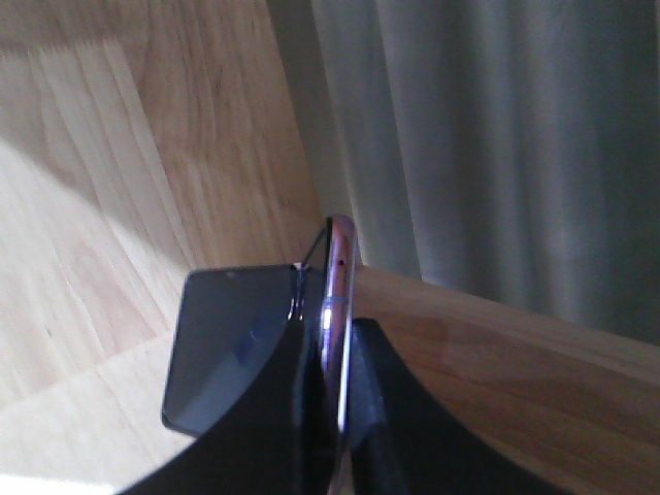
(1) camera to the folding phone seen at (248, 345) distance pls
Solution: 0.205 metres
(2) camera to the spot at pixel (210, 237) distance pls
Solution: 0.348 metres
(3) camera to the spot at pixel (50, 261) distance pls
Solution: 0.293 metres
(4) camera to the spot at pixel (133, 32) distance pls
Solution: 0.298 metres
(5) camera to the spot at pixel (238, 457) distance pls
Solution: 0.065 metres
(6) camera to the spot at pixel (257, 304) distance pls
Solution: 0.207 metres
